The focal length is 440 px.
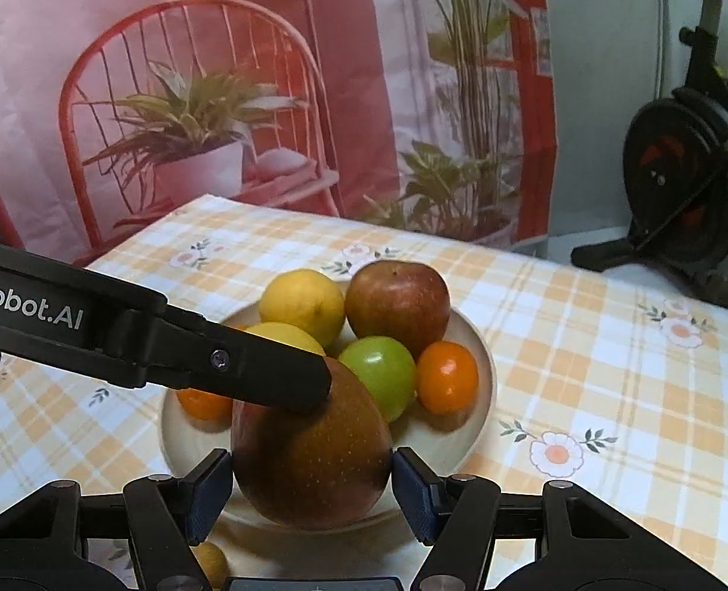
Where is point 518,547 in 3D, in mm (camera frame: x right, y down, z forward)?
(75, 112, 173)

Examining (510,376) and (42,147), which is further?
(42,147)

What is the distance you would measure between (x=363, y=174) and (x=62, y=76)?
52.7cm

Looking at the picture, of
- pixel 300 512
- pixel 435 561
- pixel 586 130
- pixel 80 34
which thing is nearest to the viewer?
pixel 435 561

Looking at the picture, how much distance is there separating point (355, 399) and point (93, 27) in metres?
0.655

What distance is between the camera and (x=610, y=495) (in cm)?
18.9

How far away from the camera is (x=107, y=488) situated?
0.734 feet

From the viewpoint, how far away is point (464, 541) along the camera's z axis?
0.066 meters

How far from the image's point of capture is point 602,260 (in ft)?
3.981

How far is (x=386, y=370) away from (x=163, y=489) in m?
0.151

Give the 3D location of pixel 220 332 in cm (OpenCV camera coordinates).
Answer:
(-3.6, 0.9, 10.9)

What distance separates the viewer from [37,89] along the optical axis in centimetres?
46.9

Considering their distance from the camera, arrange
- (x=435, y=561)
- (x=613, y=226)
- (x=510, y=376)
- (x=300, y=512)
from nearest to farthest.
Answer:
(x=435, y=561), (x=300, y=512), (x=510, y=376), (x=613, y=226)

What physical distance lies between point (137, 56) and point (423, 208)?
57.3cm

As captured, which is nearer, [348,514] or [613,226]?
[348,514]

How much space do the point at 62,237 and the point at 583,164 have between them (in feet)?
4.613

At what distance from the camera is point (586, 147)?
1.242 m

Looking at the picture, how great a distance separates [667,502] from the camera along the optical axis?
6.96 inches

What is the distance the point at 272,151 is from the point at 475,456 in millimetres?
595

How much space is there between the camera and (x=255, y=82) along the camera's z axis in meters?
0.616

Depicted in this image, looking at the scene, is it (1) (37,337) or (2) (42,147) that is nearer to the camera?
(1) (37,337)

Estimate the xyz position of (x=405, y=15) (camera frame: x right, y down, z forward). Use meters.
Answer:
(0.084, -0.476, 0.647)

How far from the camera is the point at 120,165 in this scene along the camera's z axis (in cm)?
59.0
